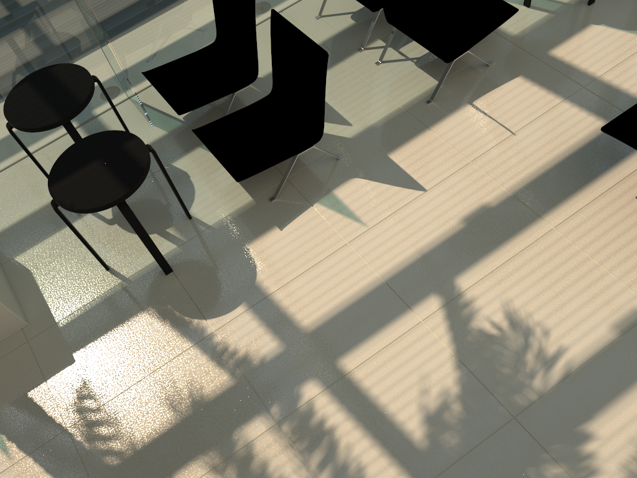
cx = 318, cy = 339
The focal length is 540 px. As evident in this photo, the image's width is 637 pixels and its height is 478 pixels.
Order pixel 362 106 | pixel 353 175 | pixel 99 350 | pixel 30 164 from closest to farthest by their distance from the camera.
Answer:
pixel 99 350 → pixel 353 175 → pixel 362 106 → pixel 30 164

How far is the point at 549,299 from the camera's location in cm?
343

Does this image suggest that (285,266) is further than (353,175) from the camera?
No

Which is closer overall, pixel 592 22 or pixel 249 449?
pixel 249 449

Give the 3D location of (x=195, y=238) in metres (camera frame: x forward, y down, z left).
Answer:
(4.11, -0.77, 0.93)

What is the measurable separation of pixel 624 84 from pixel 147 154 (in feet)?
11.8

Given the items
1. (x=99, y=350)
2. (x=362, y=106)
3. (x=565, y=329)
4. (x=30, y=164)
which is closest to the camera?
(x=565, y=329)

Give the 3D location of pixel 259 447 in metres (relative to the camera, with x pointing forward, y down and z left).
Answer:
(3.28, 0.65, 0.36)

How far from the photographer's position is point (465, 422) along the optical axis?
3159 mm

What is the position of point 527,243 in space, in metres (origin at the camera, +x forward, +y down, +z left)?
(3.65, -0.65, -1.40)

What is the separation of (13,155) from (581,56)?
4.86m

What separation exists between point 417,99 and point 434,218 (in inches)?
48.3

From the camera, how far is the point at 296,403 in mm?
3374

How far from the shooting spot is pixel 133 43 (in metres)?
4.68

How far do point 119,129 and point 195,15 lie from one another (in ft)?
3.96

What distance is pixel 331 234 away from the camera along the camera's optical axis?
393 cm

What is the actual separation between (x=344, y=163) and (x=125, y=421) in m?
2.50

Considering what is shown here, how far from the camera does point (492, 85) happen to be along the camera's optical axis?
437cm

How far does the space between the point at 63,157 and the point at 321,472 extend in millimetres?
2653

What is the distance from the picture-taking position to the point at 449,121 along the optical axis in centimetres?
426

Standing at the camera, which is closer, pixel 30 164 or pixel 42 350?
pixel 42 350

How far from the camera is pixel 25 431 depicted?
3577mm

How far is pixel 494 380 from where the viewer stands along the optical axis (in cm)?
325
